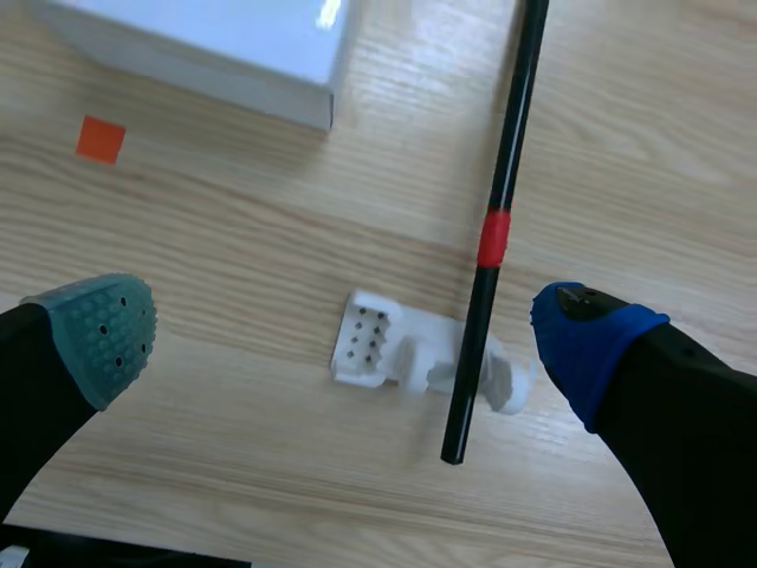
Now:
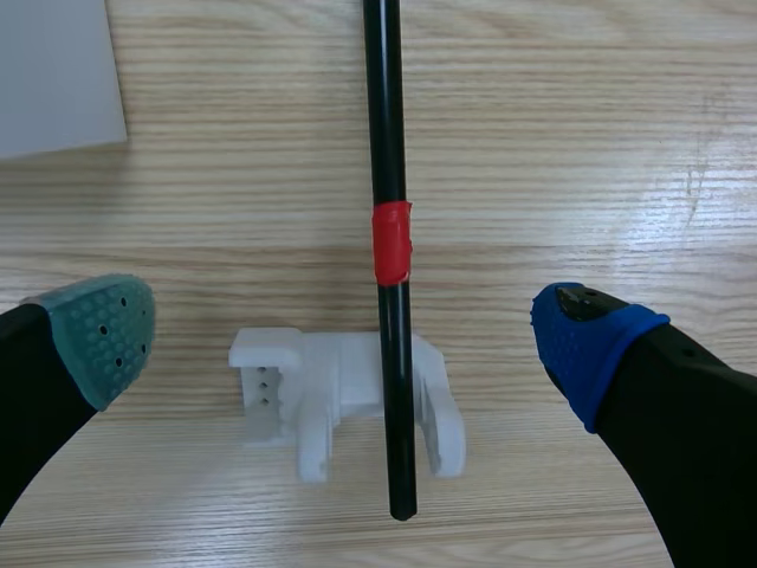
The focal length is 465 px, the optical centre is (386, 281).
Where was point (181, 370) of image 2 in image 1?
[292, 312]
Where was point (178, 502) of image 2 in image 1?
[237, 437]
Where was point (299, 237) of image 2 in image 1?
[417, 231]
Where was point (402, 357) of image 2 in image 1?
[483, 325]
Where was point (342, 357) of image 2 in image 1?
[428, 326]
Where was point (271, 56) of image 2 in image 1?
[437, 109]
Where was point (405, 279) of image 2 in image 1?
[498, 265]
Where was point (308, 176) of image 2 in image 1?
[436, 191]
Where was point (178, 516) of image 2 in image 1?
[231, 452]
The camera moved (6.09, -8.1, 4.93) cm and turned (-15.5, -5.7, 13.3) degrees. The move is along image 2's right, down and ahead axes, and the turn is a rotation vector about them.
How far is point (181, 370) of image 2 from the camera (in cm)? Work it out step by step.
Same point in image 1: (292, 312)
Lens distortion: small
With the camera's turn undone = (292, 312) rotated by (15.5, 5.7, -13.3) degrees = (333, 202)
Parallax in y = 202 - 370 = -168 px
Pixels from centre = 202 - 281 = -79 px
Depth = (focal length * move down - pixels from centre * move ahead) / parallax = (465 * (-8.1) - (-79) * 4.93) / (-168) = (-3766.5 - (-389.47)) / (-168) = -3377.03 / (-168) = 20.1 cm
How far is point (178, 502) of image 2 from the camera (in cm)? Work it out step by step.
Same point in image 1: (237, 437)
Lens distortion: small
With the camera's turn undone = (237, 437) rotated by (15.5, 5.7, -13.3) degrees = (316, 327)
Parallax in y = 327 - 502 = -175 px
Pixels from centre = 327 - 281 = 46 px
Depth = (focal length * move down - pixels from centre * move ahead) / parallax = (465 * (-8.1) - 46 * 4.93) / (-175) = (-3766.5 - 226.78) / (-175) = -3993.28 / (-175) = 22.8 cm
